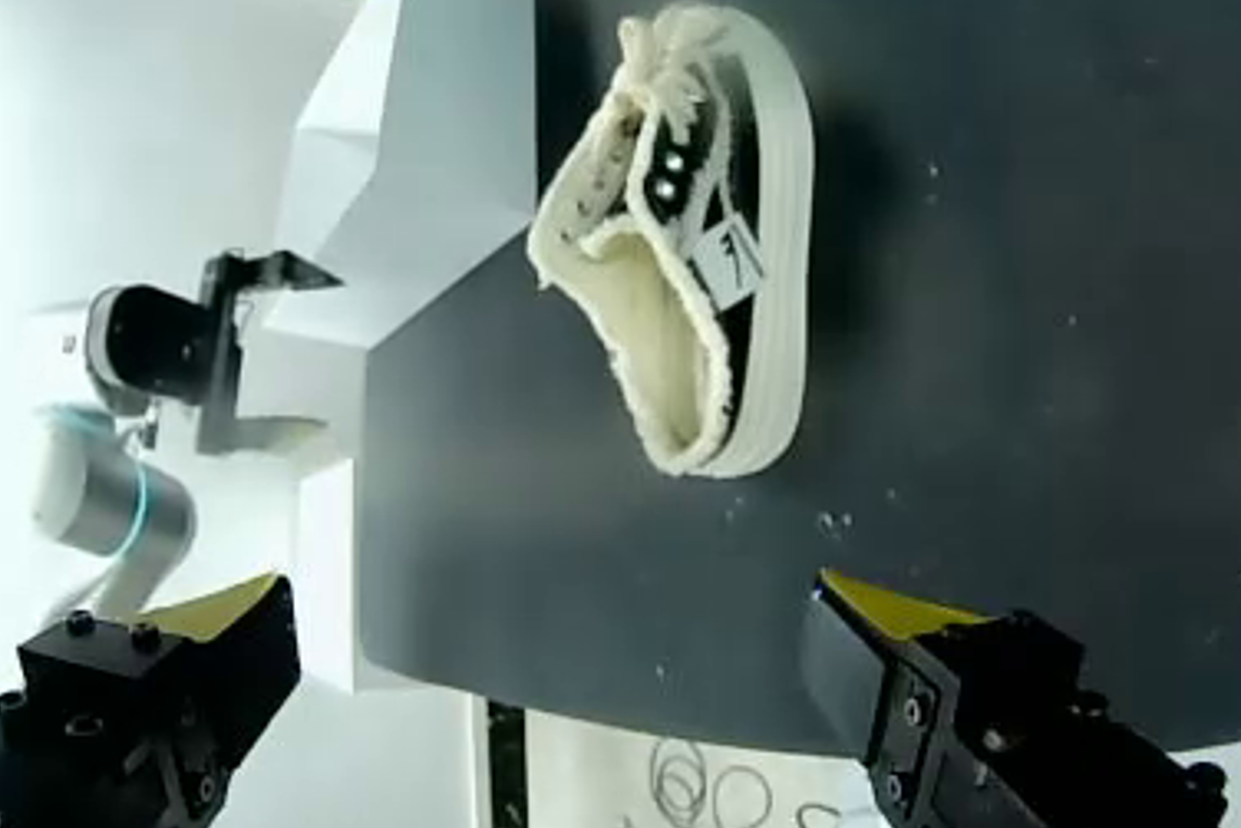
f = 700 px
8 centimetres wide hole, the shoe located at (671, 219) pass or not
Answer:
no
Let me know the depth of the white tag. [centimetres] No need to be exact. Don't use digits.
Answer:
thirty centimetres
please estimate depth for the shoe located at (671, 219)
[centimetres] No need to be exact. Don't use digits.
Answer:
twenty-nine centimetres
